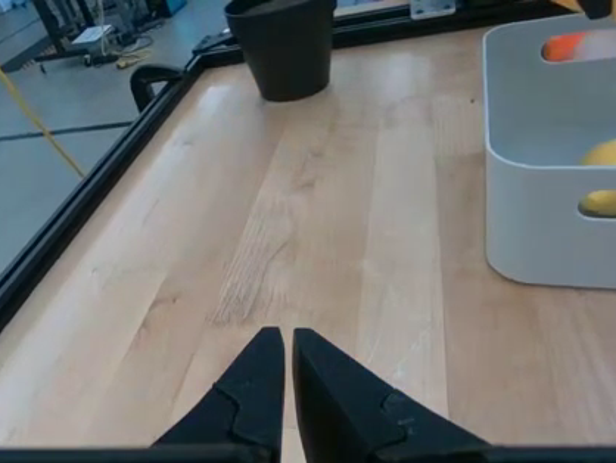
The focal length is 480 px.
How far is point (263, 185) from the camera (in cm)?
41.5
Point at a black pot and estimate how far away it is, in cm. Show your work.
Position in the image: (283, 44)
Opposite edges: (242, 50), (330, 50)
Size in the image = 330 − 242 = 88 px
Real size ≈ 9.4 cm
Distance from the camera = focal length × real size / size in the image = 480 × 9.4 / 88 = 51.3 cm
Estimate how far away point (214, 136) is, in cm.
50.7
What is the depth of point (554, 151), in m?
0.347
